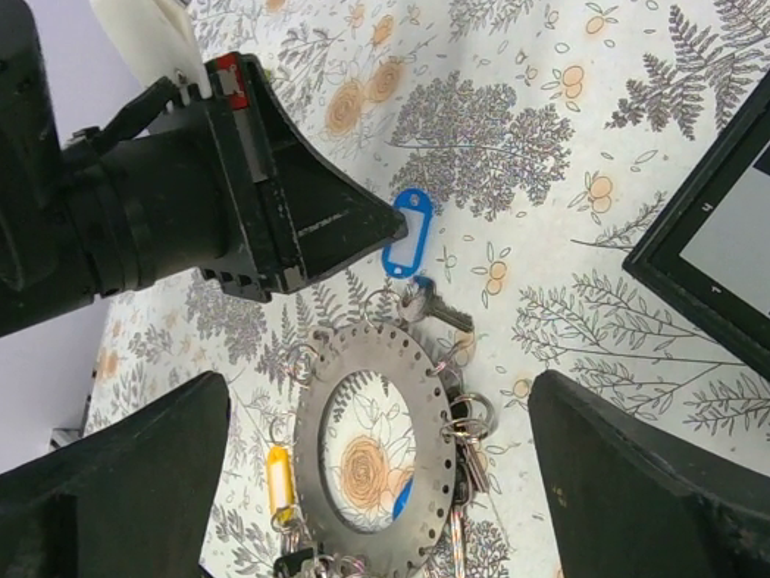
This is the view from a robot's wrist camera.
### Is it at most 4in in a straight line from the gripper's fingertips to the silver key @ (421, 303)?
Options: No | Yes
No

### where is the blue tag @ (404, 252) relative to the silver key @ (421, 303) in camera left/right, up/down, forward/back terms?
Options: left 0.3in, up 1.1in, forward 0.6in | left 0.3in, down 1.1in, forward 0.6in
left 0.3in, up 1.1in, forward 0.6in

